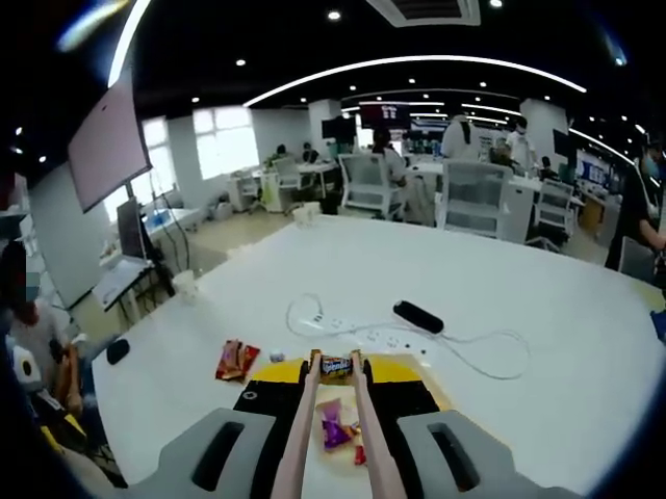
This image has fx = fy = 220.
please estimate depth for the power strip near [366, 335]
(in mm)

Its depth is about 413 millimeters.

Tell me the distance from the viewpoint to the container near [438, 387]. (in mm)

Looks like 264 millimeters.

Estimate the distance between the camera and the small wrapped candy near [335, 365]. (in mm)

The small wrapped candy near [335, 365] sits about 109 millimeters away.

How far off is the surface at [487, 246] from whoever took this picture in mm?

Looks like 646 millimeters.

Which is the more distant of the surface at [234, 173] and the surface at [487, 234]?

I think the surface at [234, 173].

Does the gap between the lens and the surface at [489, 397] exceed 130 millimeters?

Yep

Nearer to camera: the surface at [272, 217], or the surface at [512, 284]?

The surface at [512, 284] is the nearer one.

